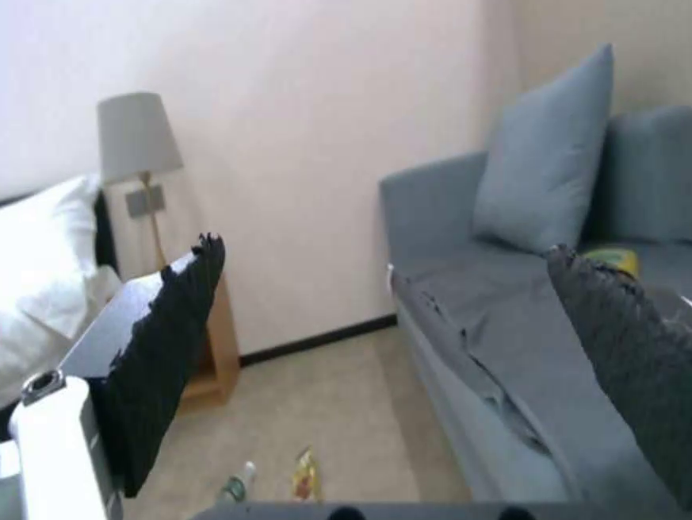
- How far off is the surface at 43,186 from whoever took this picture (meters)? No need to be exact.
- 1.87 meters.
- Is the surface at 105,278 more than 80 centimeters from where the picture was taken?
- Yes.
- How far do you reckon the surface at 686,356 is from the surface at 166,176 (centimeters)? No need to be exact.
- 208 centimeters.
